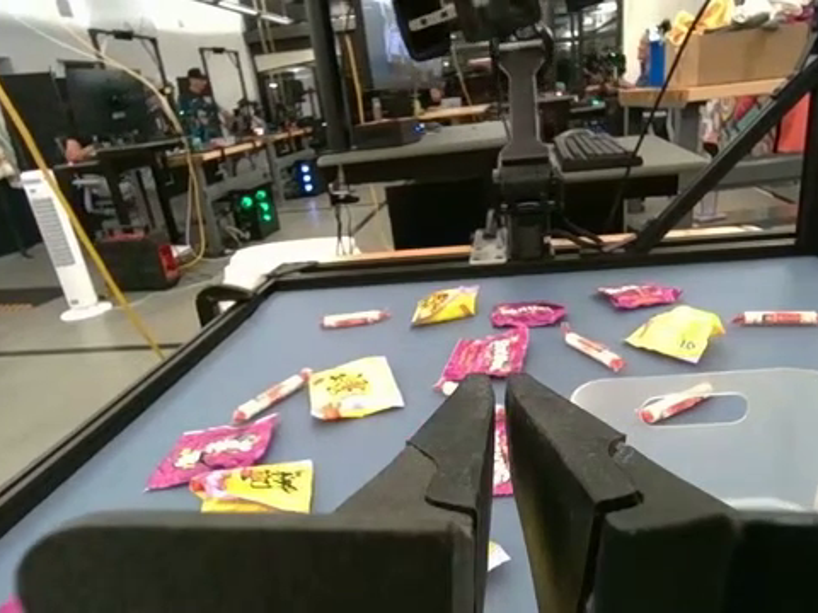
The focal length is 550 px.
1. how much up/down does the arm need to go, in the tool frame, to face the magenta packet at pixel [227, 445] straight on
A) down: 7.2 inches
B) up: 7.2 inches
A
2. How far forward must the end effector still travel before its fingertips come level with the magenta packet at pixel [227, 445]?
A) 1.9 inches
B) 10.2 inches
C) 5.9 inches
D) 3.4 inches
B
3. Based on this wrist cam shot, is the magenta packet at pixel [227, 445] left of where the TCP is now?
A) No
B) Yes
B
